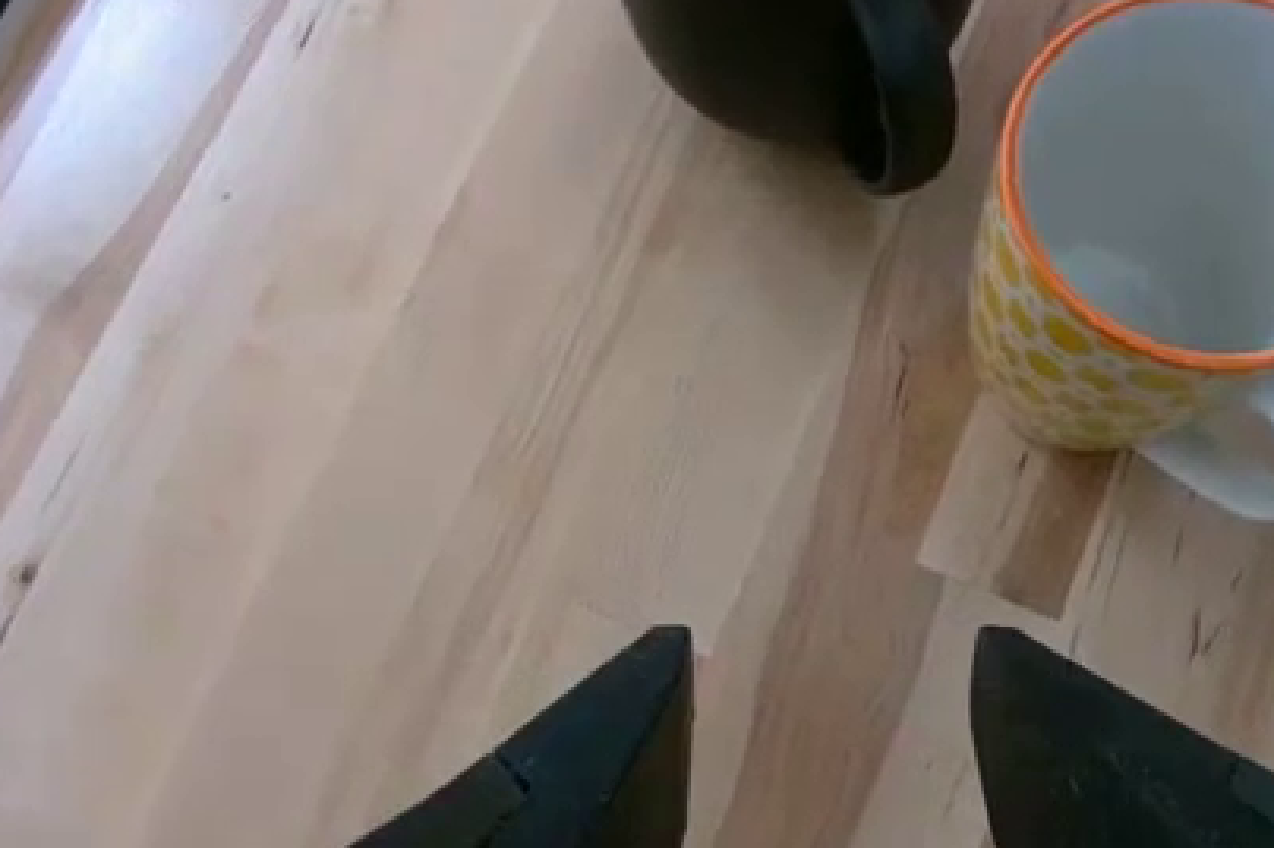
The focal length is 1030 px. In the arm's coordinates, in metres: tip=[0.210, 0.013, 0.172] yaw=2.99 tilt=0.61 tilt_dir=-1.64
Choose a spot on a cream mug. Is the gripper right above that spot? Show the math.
Cream mug: pixel (1206, 222)
Where the gripper would land: (832, 735)
Offset right in the picture ≈ 0.101 m
Offset up in the picture ≈ 0.130 m
Picture right, in the arm's axes = (cos(yaw), sin(yaw)) = (cos(2.99), sin(2.99)) = (-0.989, 0.151)
Picture up, in the arm's axes = (-sin(yaw), cos(yaw)) = (-0.151, -0.989)
Move = offset right × picture right + offset up × picture up = 0.101 × (-0.989, 0.151) + 0.130 × (-0.151, -0.989) = (-0.120, -0.113) m
New position = tip + move = (0.210, 0.013) + (-0.120, -0.113) = (0.090, -0.100) m
Length of the move = √((-0.120)² + (-0.113)²) = 0.165 m
Lined up (within 0.02 m)? 0.165 ≥ 0.02, so no
